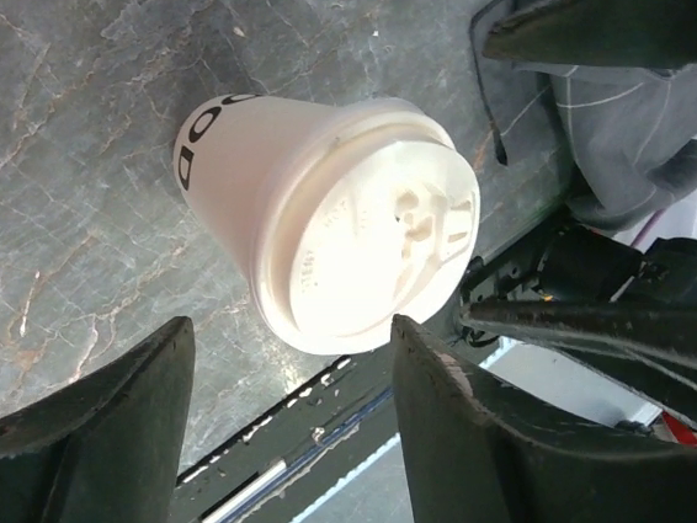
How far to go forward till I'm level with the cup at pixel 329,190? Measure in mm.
About 30 mm
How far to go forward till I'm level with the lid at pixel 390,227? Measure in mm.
About 36 mm
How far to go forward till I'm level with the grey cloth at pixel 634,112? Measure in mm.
About 209 mm
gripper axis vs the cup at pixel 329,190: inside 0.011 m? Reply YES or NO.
NO
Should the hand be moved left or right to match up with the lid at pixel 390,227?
Right
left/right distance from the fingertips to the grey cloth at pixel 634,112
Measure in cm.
22.3 cm to the right
